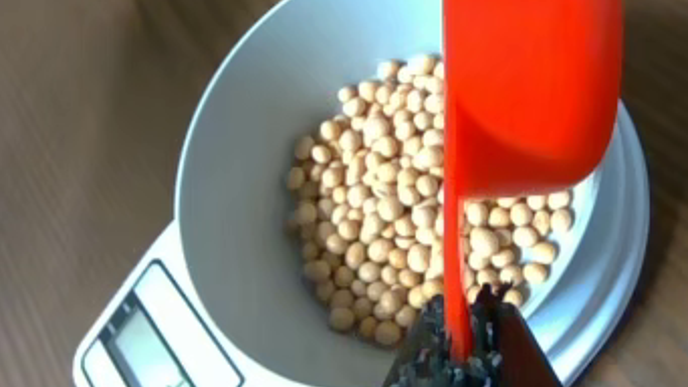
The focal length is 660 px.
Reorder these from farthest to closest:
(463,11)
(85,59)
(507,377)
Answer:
(85,59) → (463,11) → (507,377)

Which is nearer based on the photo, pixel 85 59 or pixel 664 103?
pixel 664 103

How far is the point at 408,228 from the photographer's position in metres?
0.195

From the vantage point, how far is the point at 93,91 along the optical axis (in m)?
0.364

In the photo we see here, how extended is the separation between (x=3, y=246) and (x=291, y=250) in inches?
8.15

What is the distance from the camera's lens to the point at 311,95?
8.55 inches

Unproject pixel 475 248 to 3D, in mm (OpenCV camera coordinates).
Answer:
(38, 16, 186)

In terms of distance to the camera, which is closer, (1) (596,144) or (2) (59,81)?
(1) (596,144)

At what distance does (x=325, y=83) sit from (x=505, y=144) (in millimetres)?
130

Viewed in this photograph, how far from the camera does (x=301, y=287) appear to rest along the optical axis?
0.209 meters

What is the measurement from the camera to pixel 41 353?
0.322 meters

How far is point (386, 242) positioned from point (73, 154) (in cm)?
21.9

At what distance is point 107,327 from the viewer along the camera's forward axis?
283mm

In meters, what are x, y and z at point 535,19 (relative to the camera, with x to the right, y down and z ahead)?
(0.028, -0.025, 0.091)

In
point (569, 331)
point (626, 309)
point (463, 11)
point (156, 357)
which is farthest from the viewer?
point (156, 357)

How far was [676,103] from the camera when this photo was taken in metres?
0.213

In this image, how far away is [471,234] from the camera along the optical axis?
0.187m

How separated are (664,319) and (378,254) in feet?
0.304

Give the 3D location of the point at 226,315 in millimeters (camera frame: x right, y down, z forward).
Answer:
(-29, 31, 178)

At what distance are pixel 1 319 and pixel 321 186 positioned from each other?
0.207 m

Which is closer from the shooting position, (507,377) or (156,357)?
(507,377)

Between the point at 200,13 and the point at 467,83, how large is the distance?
0.279 m

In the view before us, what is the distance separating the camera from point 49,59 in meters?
0.392
